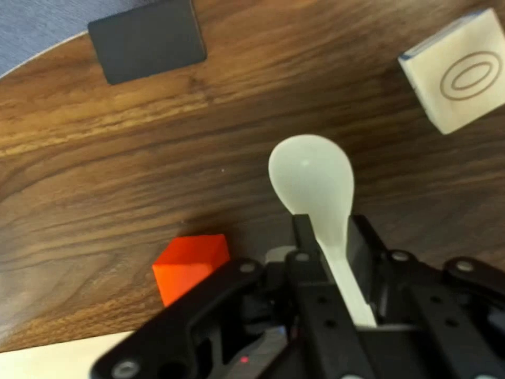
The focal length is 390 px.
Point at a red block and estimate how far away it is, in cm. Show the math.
Pixel: (190, 263)
Edges: (156, 283), (222, 234)
Span in pixels = sqrt((222 - 156)^2 + (283 - 234)^2) = 82 px
Physical span ≈ 3.9 cm
Distance from the camera = focal length * physical span / span in pixels = 390 * 3.9 / 82 = 18.5 cm
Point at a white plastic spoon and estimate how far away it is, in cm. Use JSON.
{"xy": [311, 168], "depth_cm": 17.7}
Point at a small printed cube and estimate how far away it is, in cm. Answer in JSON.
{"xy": [463, 71], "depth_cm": 13.6}
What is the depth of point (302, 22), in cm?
15.8
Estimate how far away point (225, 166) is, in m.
0.186
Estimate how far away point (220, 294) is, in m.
0.107
